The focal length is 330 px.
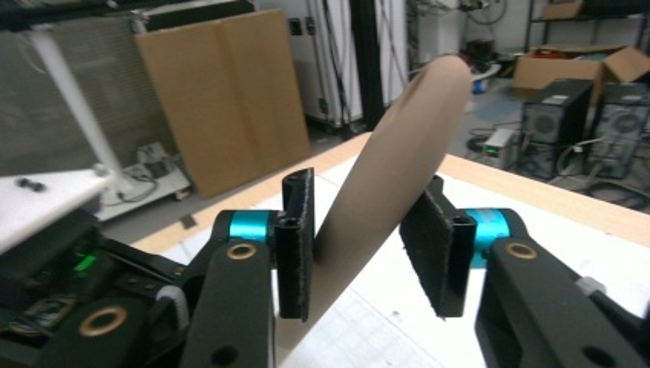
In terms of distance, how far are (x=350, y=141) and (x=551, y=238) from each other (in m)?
0.443

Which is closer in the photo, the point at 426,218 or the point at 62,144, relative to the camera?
the point at 426,218

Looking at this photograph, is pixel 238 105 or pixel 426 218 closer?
pixel 426 218

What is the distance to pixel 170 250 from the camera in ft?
1.662

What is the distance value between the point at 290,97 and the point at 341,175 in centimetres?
149.0

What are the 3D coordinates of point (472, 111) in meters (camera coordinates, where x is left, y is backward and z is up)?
(-1.088, -2.441, 0.532)

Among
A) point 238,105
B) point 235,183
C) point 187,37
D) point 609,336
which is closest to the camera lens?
point 609,336

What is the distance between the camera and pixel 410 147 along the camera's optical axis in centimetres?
8.1

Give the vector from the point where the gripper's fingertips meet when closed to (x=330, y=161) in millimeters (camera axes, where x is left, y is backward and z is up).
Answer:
(-2, -557, 50)

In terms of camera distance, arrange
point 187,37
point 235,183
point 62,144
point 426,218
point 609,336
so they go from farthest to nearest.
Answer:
point 62,144
point 235,183
point 187,37
point 426,218
point 609,336

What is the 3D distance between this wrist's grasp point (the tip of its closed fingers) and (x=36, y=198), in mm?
139

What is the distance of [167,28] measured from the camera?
66.85 inches

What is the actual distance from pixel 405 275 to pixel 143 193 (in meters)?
1.911

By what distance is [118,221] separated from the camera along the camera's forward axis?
6.016ft

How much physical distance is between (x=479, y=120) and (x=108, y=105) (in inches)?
97.90

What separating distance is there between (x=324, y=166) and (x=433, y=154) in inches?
22.60

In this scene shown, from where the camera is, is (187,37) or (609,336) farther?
(187,37)

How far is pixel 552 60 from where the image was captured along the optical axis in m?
2.173

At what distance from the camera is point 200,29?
1602mm

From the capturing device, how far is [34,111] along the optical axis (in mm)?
2001

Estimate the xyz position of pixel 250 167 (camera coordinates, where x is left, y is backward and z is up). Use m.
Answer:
(0.441, -1.981, 0.092)

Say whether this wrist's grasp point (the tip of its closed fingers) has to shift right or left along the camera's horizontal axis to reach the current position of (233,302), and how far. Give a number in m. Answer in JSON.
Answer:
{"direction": "left", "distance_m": 0.023}

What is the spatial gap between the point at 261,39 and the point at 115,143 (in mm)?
1288

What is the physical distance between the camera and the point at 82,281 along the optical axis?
0.167 meters

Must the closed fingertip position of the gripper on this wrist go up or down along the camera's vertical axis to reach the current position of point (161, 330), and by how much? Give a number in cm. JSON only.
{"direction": "down", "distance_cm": 1.9}

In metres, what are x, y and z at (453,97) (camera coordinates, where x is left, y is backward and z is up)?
(-0.031, -0.079, 0.021)

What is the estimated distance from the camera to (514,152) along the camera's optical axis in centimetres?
165.3
